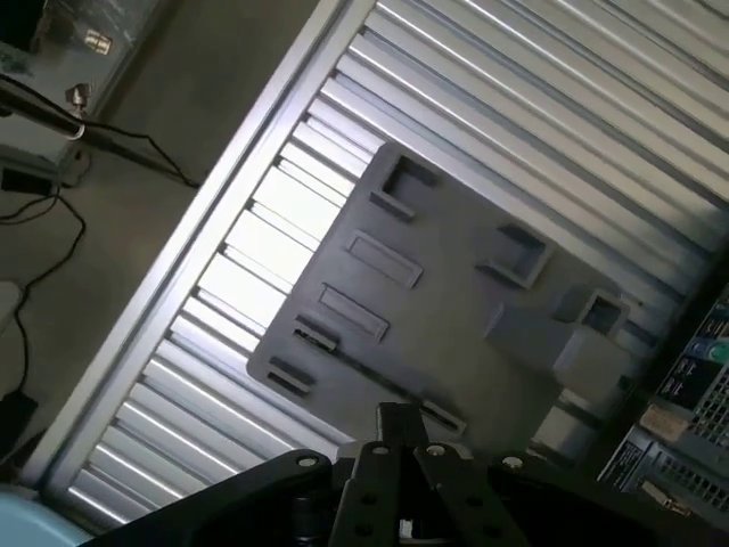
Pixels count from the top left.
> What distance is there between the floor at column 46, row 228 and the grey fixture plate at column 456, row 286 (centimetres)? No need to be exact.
Approximately 128 centimetres.
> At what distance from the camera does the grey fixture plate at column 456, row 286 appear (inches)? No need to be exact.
Roughly 13 inches.
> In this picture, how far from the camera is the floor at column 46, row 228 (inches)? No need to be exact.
Roughly 47 inches.
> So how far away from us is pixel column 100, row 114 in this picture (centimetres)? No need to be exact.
The camera is 116 centimetres from pixel column 100, row 114.
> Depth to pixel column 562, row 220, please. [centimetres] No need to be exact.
About 35 centimetres.
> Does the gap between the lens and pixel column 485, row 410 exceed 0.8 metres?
No.
